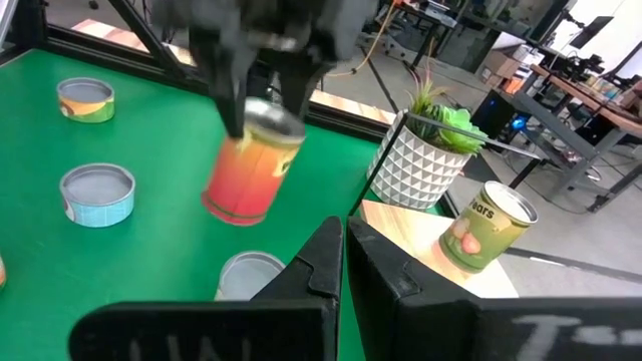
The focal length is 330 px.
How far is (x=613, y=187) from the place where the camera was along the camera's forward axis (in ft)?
10.269

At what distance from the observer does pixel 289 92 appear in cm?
31.0

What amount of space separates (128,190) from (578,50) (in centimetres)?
460.8

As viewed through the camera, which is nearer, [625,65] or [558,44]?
[625,65]

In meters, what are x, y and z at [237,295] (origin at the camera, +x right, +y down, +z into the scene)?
(-0.070, 0.096, 0.277)

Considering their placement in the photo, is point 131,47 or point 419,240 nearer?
point 419,240

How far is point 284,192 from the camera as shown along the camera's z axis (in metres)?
0.468

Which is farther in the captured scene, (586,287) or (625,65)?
(625,65)

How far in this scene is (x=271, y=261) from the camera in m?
0.311

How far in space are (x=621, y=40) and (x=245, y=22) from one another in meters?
4.521

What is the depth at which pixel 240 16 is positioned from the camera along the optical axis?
20.0cm

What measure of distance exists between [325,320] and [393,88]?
3578mm

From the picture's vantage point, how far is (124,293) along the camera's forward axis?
0.949ft

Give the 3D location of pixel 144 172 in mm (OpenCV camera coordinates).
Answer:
(-216, -10, 404)

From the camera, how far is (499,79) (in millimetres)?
4472

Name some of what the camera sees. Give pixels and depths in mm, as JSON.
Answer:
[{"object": "orange-red label", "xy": [249, 173], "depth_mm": 263}]

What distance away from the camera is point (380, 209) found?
1.460 ft

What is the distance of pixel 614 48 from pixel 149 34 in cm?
442.8
